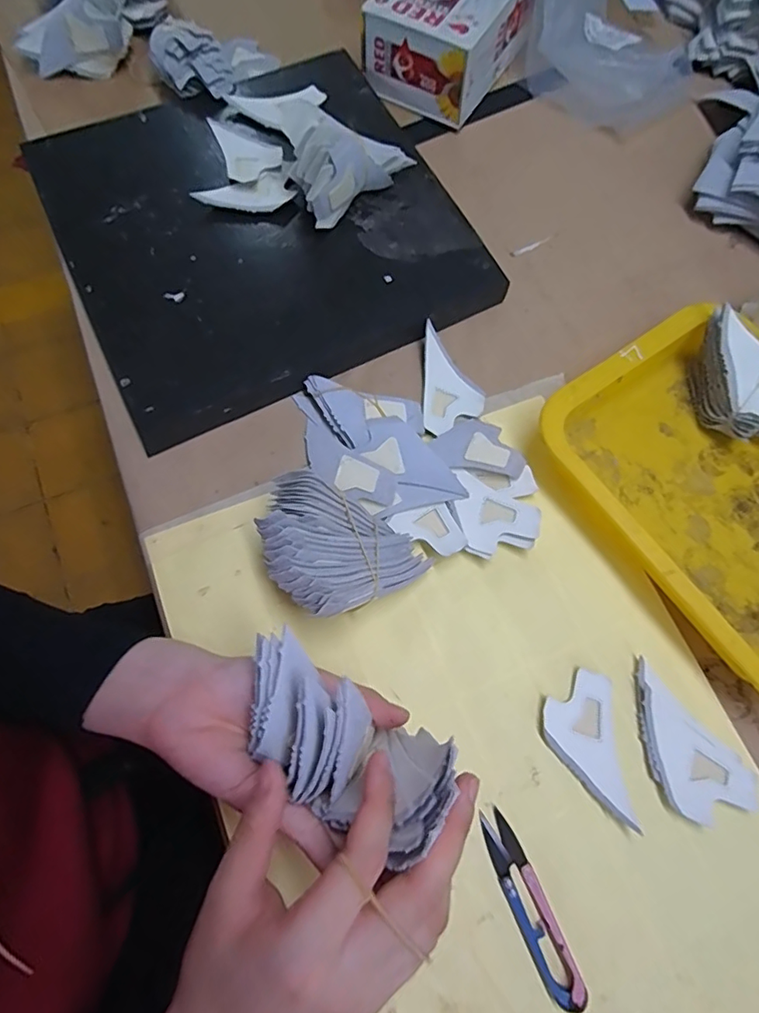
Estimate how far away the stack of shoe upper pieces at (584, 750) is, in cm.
32.6
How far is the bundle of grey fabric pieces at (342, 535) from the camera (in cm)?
33.5
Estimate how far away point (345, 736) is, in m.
0.215
